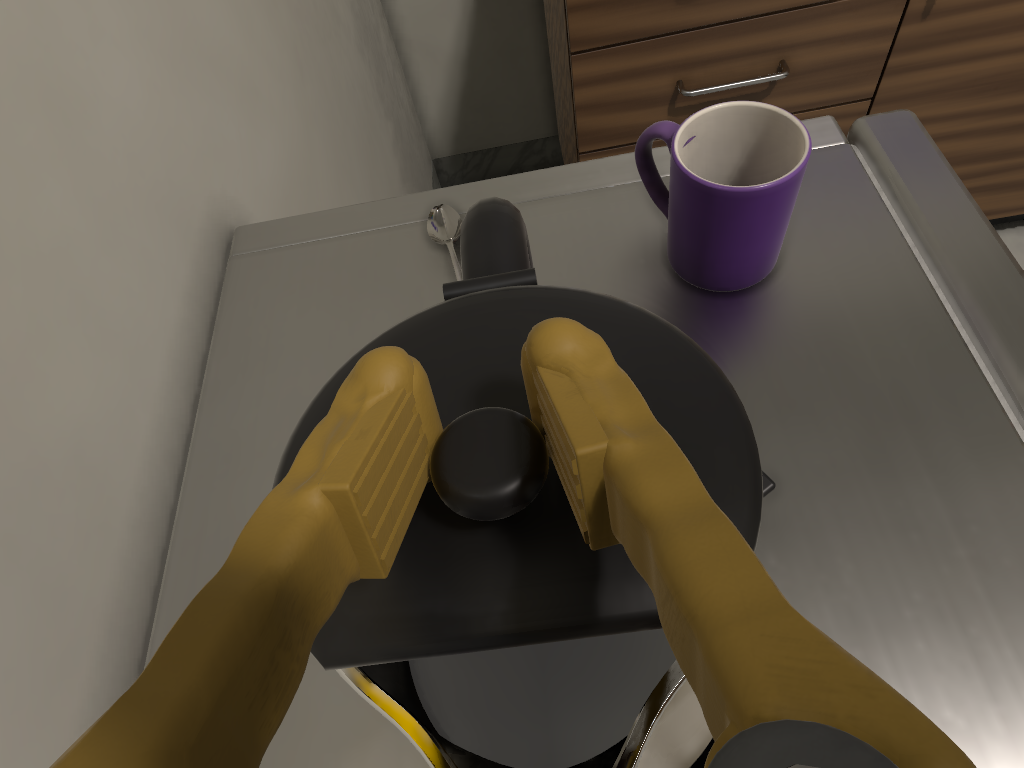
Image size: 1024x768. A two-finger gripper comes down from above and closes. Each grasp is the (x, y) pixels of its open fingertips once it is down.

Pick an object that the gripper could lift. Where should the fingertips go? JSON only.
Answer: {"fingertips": [[661, 178], [810, 189]]}

